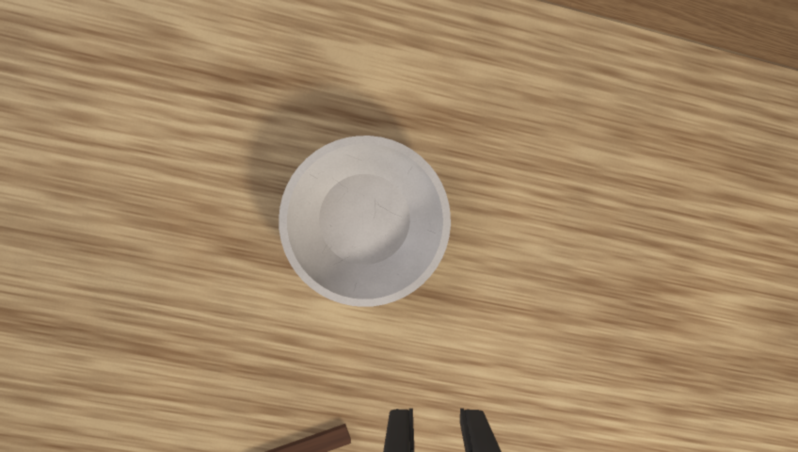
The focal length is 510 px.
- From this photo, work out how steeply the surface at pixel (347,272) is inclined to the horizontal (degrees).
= 42
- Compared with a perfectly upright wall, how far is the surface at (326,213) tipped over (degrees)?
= 90
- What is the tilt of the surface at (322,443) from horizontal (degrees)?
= 0
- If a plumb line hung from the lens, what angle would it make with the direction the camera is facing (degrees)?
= 8
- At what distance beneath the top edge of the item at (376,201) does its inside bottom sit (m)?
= 0.017
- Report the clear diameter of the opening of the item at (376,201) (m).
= 0.076
